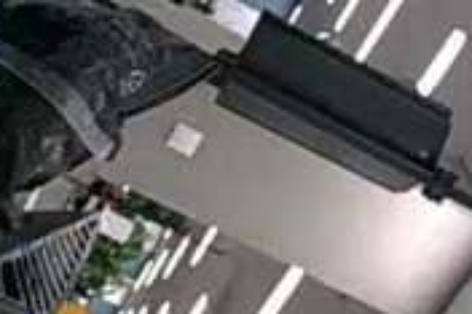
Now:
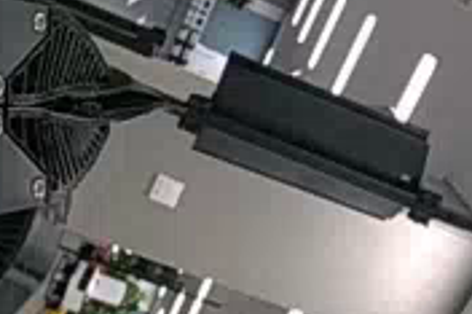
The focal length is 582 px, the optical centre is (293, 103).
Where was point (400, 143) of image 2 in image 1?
[422, 120]
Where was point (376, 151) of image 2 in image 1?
[397, 125]
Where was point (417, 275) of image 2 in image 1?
[421, 249]
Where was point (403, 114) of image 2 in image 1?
[426, 88]
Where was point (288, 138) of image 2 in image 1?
[311, 102]
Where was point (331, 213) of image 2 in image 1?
[343, 180]
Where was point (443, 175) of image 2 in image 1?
[459, 155]
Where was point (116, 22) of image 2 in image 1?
out of view
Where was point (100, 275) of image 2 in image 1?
[109, 211]
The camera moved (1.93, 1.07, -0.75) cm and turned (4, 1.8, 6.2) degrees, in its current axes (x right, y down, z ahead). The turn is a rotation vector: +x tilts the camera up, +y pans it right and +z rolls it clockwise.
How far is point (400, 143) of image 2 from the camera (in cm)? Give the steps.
Match in image 1: (422, 120)
Lens distortion: small
Corrected for the turn = (422, 120) rotated by (-4, -1.8, -6.2) degrees = (407, 147)
Shift in x = 407 - 400 = 7 px, too small to triangulate
Depth ≈ 183.1 cm
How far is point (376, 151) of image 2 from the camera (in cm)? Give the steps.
Match in image 1: (397, 125)
Lens distortion: small
Corrected for the turn = (397, 125) rotated by (-4, -1.8, -6.2) degrees = (383, 155)
Shift in x = 383 - 376 = 7 px, too small to triangulate
Depth ≈ 180.7 cm
